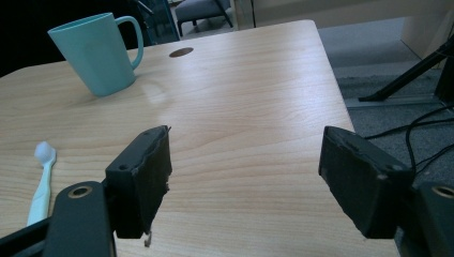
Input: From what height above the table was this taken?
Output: The camera is at 5.0 in.
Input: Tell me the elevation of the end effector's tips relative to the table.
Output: I'd estimate 2.2 in.
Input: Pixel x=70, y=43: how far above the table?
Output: Its height is 3.3 in.
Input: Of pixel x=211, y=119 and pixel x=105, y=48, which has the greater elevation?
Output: Pixel x=105, y=48 is higher.
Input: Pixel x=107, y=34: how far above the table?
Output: Its height is 3.1 in.
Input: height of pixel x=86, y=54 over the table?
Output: It's 2.6 in up.
